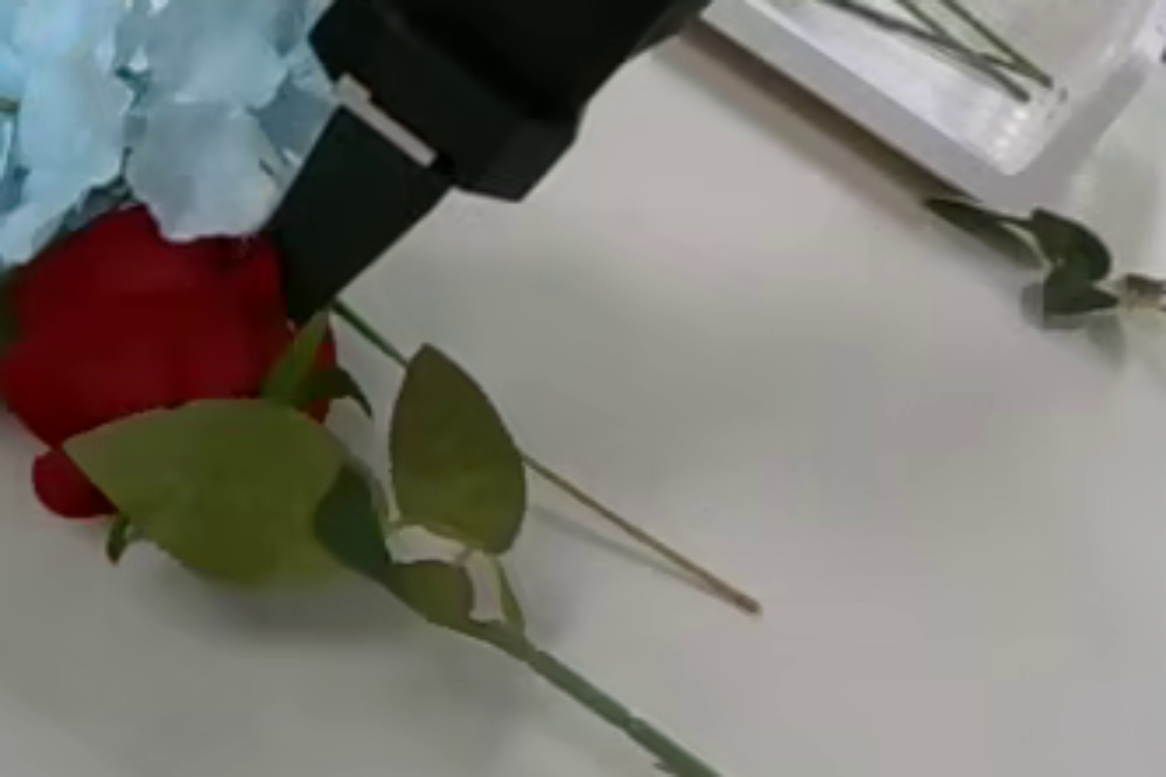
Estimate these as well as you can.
### If the image were flipped top to bottom before planning, on which side, right or left, would the red rose located at (120, 313) appear?
1. left
2. right
1. left

### If the green leaf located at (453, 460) tows the red rose located at (120, 313) behind it, which way is the pair heading in the image, right or left?
1. left
2. right
2. right

